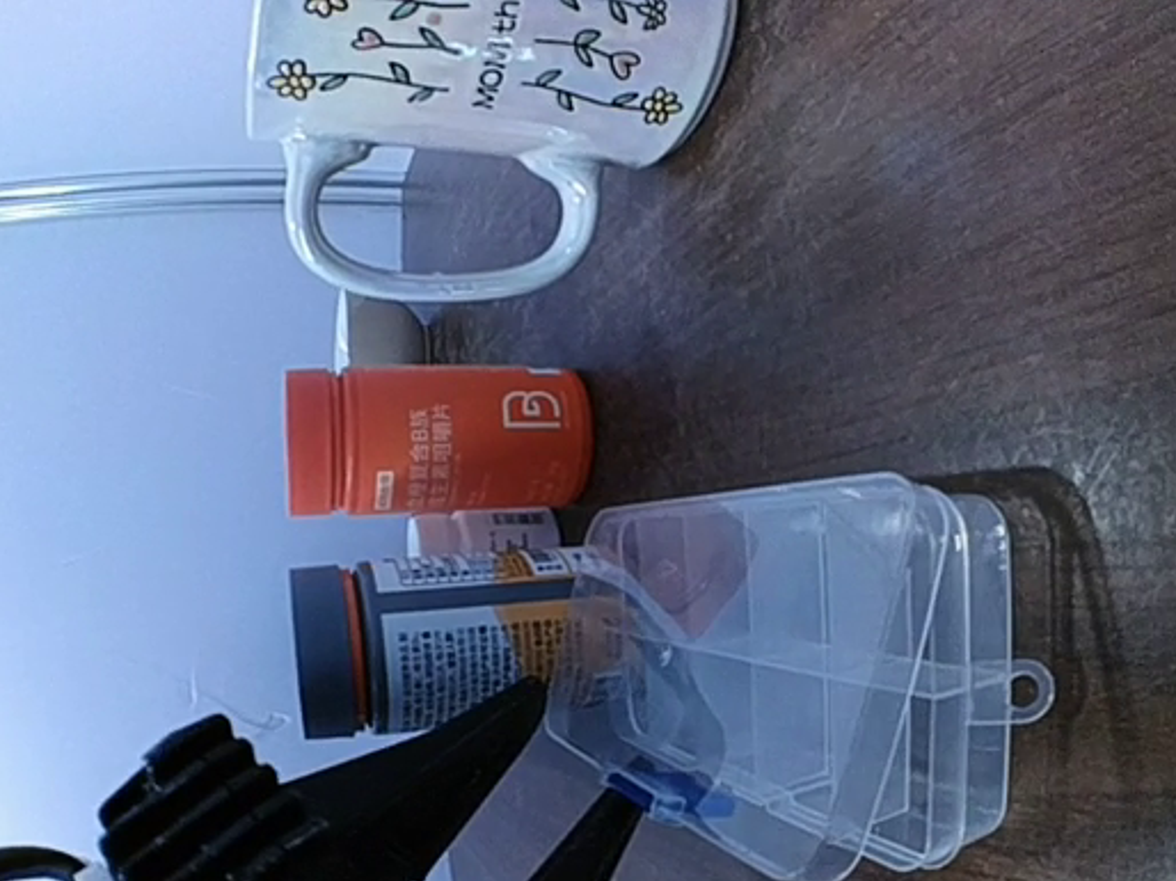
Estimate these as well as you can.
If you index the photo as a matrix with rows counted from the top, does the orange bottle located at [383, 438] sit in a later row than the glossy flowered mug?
yes
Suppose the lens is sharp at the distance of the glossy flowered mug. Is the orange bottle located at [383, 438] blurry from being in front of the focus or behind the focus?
behind the focus
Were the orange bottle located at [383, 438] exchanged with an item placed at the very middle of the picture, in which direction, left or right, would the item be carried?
left
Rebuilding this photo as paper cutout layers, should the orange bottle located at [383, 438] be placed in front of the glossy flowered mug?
no
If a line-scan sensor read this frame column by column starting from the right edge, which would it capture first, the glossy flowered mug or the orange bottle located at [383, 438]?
the glossy flowered mug
